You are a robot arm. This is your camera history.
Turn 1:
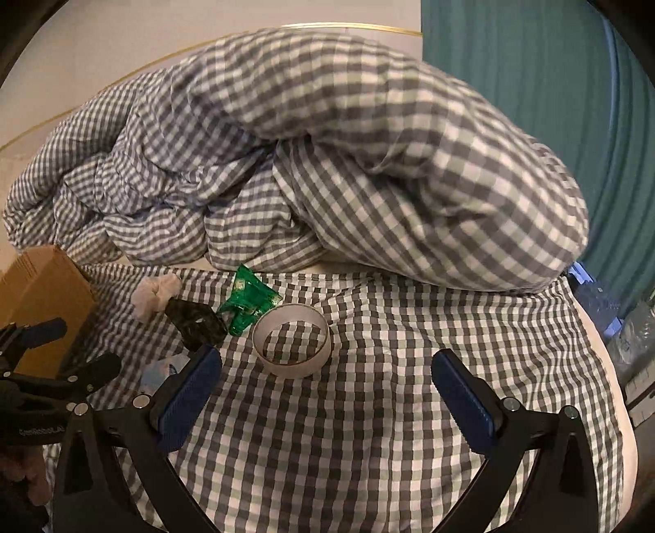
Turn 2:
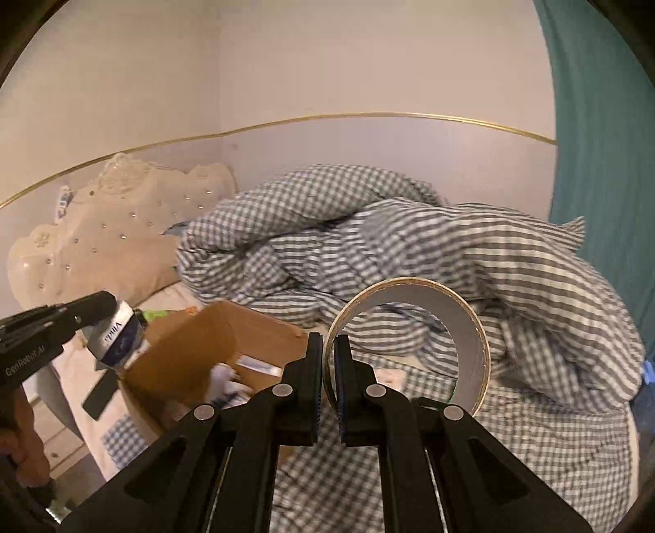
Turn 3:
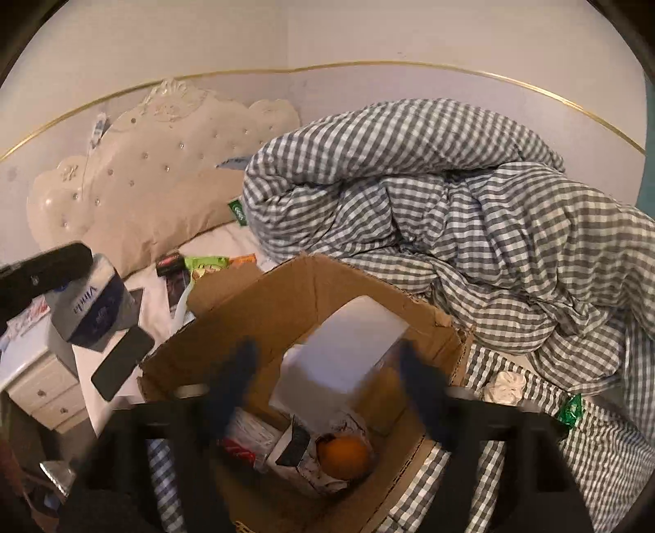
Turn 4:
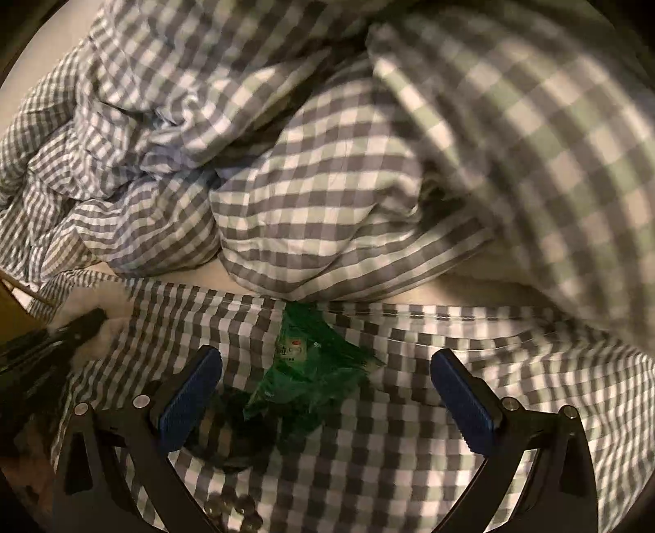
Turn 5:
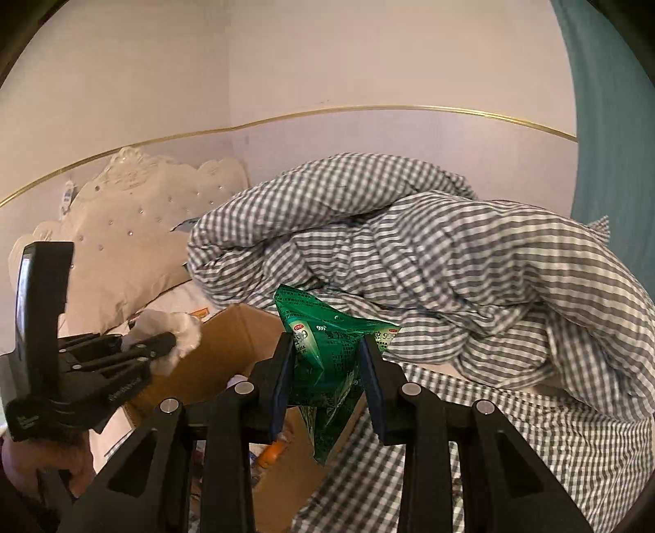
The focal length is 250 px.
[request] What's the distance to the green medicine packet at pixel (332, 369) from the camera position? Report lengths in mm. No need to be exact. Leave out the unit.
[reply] 115
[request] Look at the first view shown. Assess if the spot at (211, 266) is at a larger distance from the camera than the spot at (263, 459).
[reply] yes
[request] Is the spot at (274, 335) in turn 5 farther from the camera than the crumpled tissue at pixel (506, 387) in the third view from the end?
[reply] yes
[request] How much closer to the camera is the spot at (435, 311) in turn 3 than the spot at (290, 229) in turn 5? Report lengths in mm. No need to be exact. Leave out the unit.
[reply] 230
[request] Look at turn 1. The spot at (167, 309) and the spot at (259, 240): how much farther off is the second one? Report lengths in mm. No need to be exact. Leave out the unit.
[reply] 58
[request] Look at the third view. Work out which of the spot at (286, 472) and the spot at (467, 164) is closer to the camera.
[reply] spot at (286, 472)
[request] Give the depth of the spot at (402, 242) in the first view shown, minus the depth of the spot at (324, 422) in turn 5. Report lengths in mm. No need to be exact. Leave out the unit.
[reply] 78
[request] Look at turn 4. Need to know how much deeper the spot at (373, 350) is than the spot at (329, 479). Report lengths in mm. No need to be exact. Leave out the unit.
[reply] 46
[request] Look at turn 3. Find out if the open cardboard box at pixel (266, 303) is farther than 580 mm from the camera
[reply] no
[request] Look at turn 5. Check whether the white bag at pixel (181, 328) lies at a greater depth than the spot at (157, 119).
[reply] no
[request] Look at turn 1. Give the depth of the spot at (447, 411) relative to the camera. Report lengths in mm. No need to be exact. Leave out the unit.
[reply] 202
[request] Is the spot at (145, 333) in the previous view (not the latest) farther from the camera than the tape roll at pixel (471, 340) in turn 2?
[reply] yes
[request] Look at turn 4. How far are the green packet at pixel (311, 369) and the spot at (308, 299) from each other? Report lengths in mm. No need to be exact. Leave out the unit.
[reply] 54
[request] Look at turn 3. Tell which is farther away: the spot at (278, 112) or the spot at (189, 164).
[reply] spot at (278, 112)
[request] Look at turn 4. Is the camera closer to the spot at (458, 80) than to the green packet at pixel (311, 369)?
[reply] yes
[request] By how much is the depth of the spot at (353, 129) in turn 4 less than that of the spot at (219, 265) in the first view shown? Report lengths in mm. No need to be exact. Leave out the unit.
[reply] 246
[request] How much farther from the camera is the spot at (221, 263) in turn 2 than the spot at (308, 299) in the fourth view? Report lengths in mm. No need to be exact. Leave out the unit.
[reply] 401
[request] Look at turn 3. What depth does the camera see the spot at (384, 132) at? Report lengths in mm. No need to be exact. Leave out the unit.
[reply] 324
